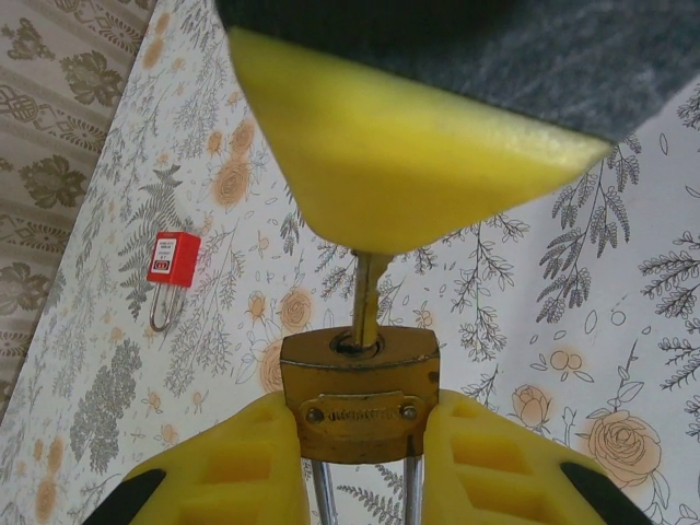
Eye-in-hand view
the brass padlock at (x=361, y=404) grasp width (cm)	3
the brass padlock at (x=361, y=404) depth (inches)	3
